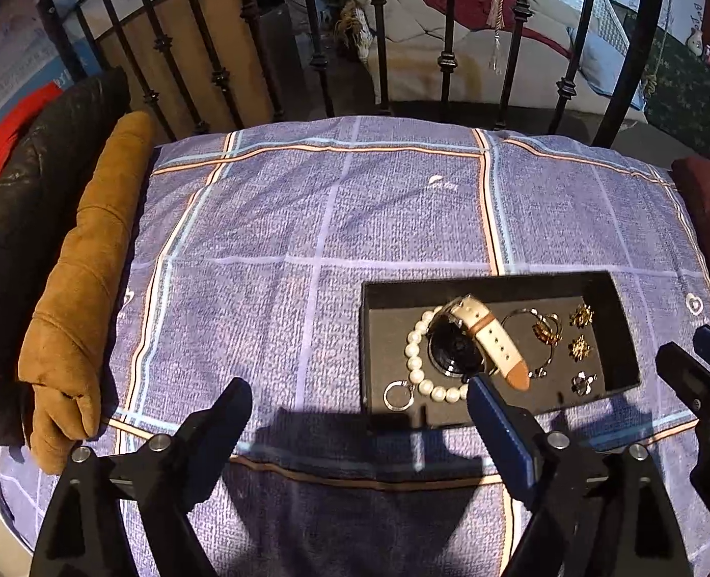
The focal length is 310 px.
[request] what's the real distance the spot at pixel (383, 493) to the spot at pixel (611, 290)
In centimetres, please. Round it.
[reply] 22 centimetres.
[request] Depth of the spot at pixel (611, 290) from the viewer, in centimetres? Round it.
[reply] 18 centimetres.
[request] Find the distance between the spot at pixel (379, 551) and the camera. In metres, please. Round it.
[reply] 0.14 metres.
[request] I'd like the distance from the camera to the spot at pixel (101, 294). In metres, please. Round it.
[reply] 0.22 metres.
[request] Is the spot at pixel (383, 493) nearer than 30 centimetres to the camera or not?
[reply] Yes.
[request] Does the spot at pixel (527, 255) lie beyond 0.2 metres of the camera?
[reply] Yes.
